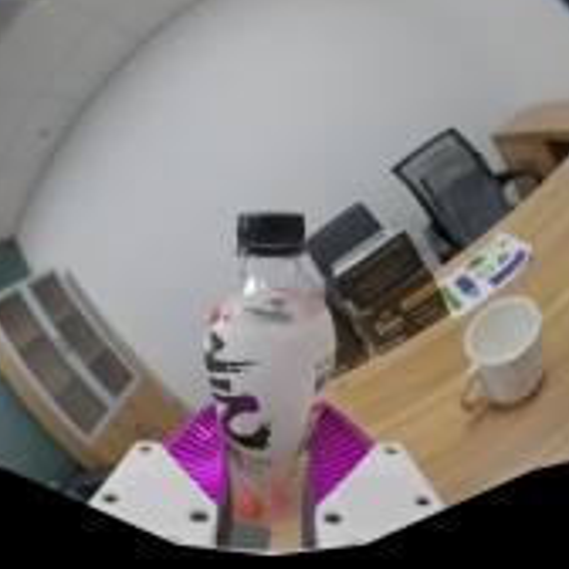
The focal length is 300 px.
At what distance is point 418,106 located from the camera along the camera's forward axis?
1.34 meters

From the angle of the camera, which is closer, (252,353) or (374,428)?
(252,353)

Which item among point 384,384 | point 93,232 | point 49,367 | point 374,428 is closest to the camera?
point 374,428

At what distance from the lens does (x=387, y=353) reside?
47.8cm

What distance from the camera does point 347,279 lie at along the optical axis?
449mm

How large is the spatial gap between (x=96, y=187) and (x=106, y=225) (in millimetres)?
285

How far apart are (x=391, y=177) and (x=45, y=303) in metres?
2.44

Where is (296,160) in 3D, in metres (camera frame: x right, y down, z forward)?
(0.070, -0.682, 1.539)

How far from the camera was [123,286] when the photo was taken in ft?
6.28

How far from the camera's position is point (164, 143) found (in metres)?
1.55

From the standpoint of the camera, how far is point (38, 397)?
1.26 meters

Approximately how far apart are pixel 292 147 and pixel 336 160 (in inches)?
9.96

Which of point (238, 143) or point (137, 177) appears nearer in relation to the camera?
point (238, 143)

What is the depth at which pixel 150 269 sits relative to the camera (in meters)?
1.85

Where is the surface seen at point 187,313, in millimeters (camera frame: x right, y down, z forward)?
(-650, 194, 1924)

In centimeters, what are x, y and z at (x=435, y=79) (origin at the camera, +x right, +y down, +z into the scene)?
(91.5, -121.6, 125.5)

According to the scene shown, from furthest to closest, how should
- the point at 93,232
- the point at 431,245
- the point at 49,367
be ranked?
the point at 93,232 > the point at 49,367 > the point at 431,245

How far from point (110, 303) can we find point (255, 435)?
7.516ft

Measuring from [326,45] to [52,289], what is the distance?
8.217 ft

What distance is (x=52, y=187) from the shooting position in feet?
5.59

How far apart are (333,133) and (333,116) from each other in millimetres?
102

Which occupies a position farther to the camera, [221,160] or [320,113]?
[221,160]

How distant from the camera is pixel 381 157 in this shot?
1479mm
